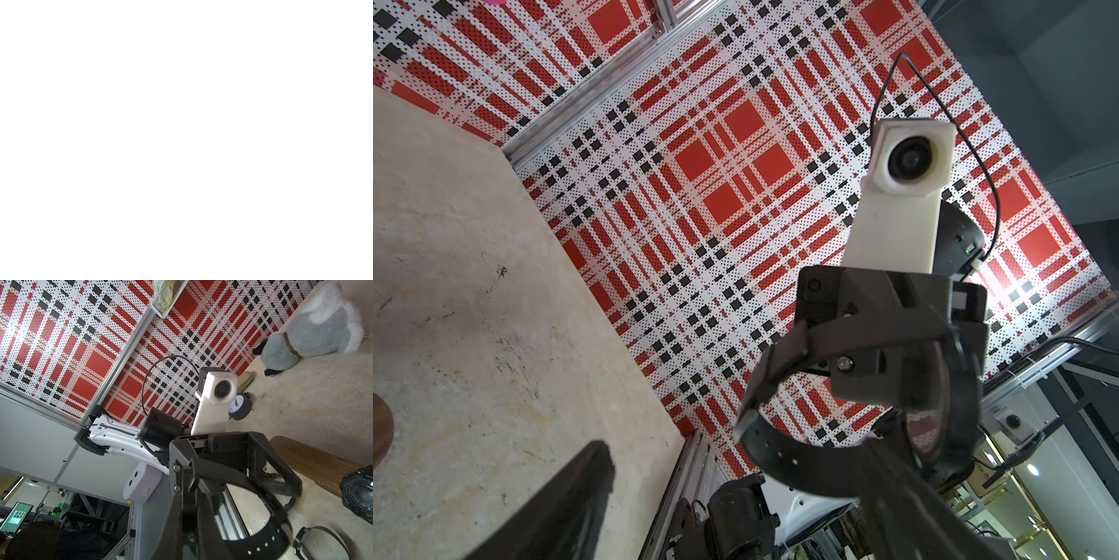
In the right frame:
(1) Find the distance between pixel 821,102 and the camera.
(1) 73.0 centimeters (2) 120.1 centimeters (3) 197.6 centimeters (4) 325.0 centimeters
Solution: (1) 73.0 centimeters
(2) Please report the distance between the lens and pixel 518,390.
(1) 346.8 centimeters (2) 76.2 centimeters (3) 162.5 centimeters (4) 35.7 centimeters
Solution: (4) 35.7 centimeters
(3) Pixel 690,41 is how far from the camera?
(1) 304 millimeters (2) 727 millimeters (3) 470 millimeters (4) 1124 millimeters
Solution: (2) 727 millimeters
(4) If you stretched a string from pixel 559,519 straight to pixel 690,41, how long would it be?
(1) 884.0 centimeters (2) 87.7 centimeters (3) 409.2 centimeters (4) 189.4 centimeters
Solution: (2) 87.7 centimeters
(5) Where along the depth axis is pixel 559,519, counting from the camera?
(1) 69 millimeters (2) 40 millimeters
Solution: (1) 69 millimeters
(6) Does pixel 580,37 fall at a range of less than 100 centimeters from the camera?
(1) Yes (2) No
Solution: (1) Yes
